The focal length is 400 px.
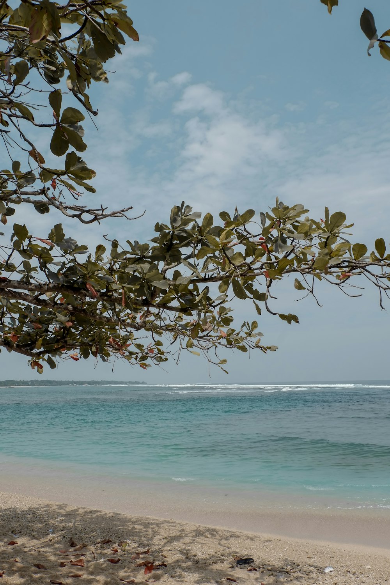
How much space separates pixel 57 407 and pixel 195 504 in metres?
24.0

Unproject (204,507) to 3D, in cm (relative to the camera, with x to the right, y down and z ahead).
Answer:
(13, 290, 539)

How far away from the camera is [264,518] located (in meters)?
4.96

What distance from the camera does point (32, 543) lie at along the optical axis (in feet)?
11.8

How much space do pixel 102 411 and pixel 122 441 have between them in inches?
482

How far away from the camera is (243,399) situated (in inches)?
1244

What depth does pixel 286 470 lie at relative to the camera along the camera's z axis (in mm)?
7555

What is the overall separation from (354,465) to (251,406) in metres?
16.4

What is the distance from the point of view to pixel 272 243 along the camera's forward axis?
1.81 m

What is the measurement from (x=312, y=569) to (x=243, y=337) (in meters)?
2.05

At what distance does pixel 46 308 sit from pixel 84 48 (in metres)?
1.74

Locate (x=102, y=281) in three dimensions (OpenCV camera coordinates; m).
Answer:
(-0.50, -0.06, 2.17)

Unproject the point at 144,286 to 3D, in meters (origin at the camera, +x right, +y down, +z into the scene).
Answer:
(-0.25, -0.03, 1.94)

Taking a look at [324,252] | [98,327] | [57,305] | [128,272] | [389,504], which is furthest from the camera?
[389,504]

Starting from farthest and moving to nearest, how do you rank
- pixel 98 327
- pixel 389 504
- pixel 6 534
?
pixel 389 504 → pixel 6 534 → pixel 98 327

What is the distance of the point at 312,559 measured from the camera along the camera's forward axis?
353cm

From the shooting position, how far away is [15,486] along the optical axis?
6551mm

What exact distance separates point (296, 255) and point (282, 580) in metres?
2.62

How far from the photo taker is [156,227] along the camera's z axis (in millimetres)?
1906

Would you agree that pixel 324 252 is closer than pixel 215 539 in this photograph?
Yes

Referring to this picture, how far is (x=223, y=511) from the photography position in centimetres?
525

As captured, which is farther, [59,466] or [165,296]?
[59,466]

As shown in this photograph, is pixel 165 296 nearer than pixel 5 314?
Yes
